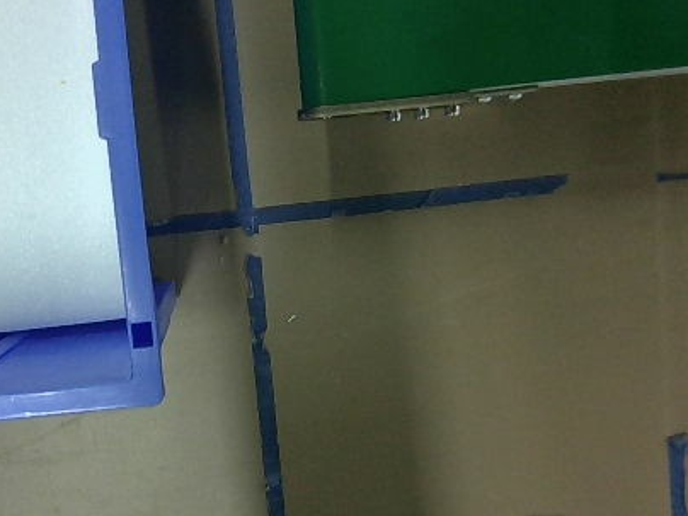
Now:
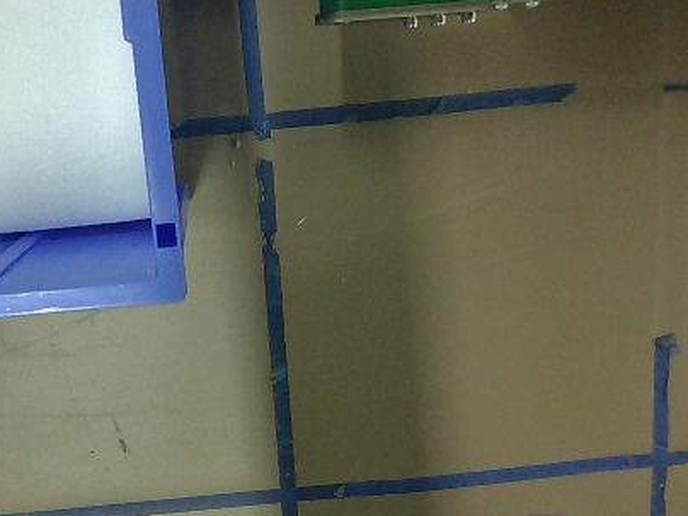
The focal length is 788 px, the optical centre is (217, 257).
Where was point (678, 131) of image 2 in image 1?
[675, 222]
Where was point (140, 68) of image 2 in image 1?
[115, 165]
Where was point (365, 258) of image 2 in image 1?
[359, 355]
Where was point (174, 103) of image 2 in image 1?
[160, 199]
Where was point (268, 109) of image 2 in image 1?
[255, 204]
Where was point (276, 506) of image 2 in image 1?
out of view
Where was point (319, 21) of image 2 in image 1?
[301, 116]
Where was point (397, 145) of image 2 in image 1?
[388, 239]
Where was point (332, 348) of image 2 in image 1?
[329, 451]
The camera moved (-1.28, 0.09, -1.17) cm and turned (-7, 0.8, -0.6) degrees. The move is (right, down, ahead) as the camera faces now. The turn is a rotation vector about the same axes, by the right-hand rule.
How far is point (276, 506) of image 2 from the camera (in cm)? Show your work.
Same point in image 1: out of view, so can't triangulate
Depth ≈ 51.4 cm
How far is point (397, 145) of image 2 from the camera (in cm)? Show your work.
Same point in image 1: (388, 239)
Lens distortion: small
Without the rotation = (388, 239) rotated by (7, -0.8, 0.6) degrees = (379, 144)
Disparity in x = 379 − 397 = -18 px
Pixels from centre = 379 − 217 = 162 px
Depth = (focal length × move right − pixels from centre × move ahead) ÷ disparity = (788 × (-1.28) − 162 × (-1.17)) ÷ (-18) = (-1008.64 − (-189.54)) ÷ (-18) = -819.1 ÷ (-18) = 45.5 cm
